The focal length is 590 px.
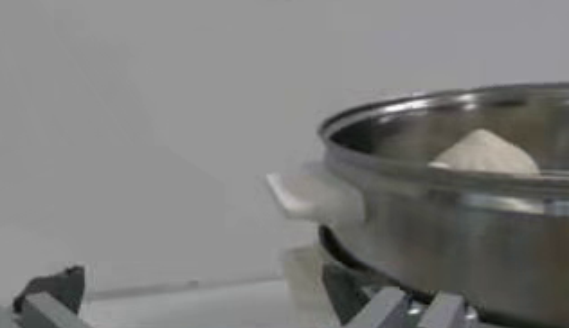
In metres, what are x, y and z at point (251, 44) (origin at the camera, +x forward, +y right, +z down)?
(0.631, -0.037, -0.128)

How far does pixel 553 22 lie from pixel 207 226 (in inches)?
17.42

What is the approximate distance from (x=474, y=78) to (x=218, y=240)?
13.27 inches

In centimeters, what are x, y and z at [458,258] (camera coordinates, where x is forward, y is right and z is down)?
(29.6, 7.8, 4.3)

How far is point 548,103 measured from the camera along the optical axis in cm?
50.6

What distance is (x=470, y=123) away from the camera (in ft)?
1.652

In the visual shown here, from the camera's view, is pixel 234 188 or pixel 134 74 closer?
pixel 134 74

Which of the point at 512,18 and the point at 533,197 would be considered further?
the point at 512,18

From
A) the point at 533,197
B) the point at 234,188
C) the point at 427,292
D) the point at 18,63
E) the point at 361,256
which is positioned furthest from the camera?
the point at 234,188

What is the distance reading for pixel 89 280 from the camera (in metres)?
0.649

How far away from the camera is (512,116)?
50.9 cm

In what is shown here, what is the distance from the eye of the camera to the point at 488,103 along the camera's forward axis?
508 millimetres

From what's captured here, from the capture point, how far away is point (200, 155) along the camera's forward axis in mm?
647

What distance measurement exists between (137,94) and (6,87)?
139 millimetres

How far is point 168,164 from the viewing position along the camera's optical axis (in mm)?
641

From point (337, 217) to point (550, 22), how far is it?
48.4 cm

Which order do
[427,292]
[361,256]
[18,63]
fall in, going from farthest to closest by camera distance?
[18,63], [361,256], [427,292]

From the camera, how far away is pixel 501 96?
509mm

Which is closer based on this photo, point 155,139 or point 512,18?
point 155,139

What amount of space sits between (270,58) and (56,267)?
332 millimetres

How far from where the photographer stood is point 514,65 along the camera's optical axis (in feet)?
2.320

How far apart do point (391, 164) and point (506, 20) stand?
45.3cm

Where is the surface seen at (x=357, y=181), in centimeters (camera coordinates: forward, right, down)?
(33.5, 3.8, 0.9)
